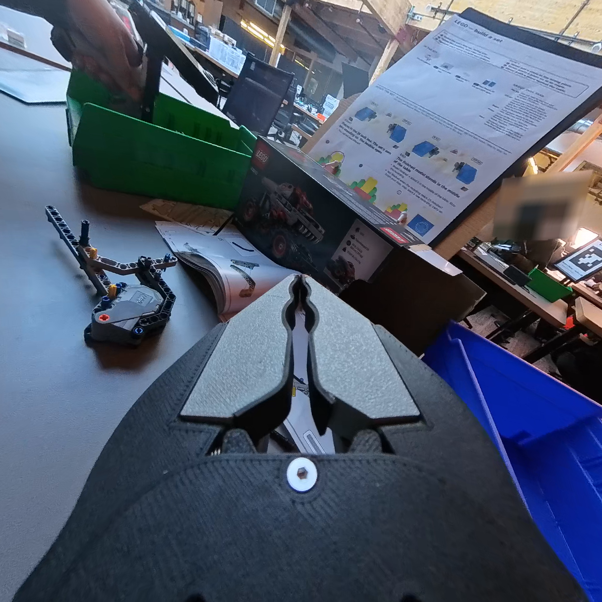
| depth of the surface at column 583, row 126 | 4.487 m. |
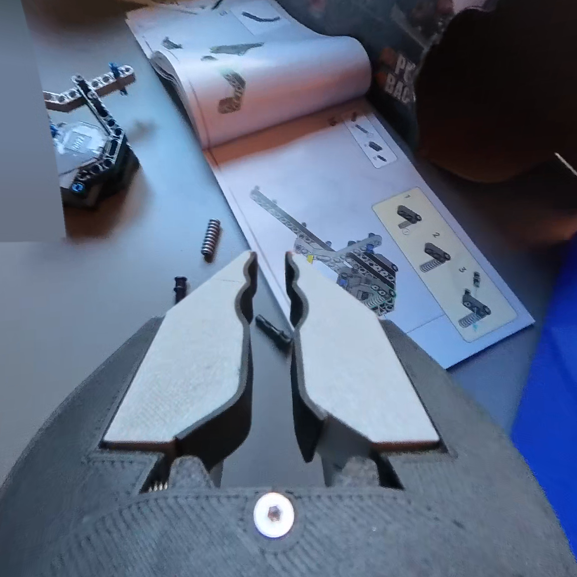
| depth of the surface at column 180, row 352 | 0.083 m. |
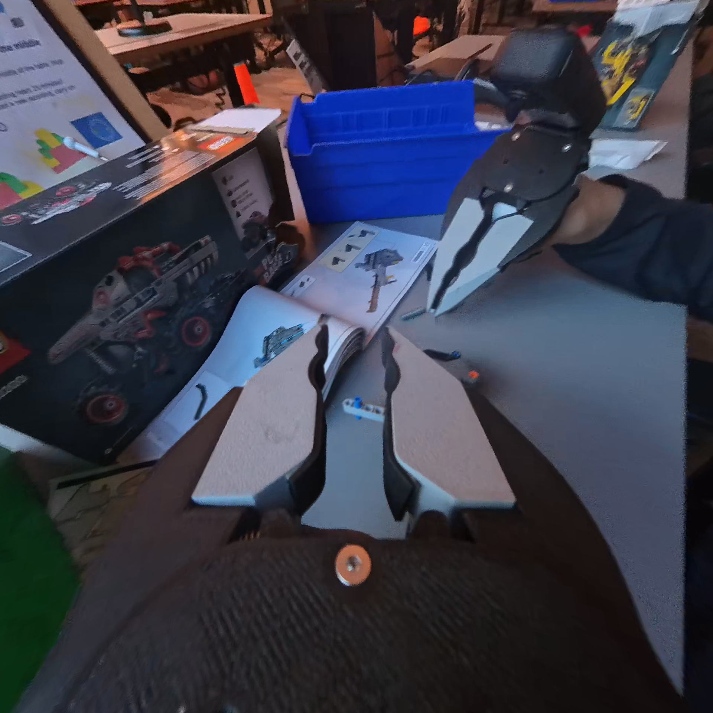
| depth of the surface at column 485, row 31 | 4.151 m. |
